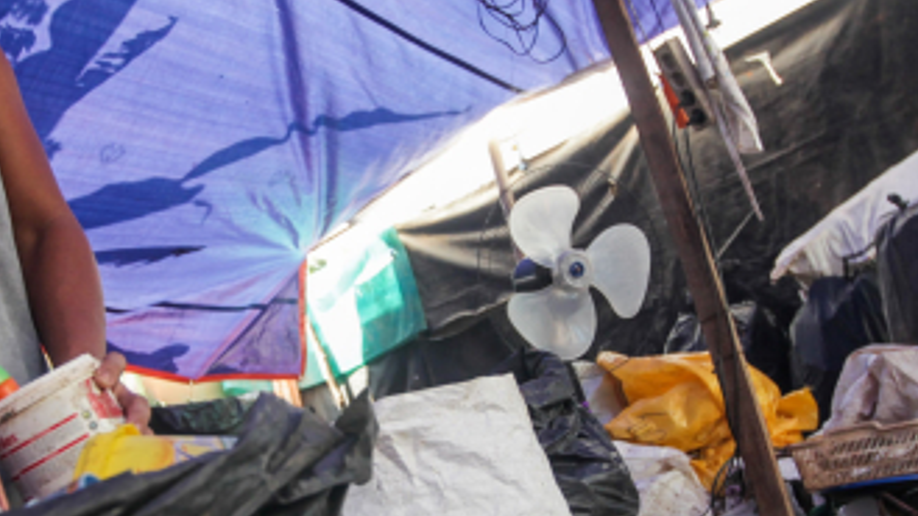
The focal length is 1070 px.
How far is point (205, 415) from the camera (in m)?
1.512
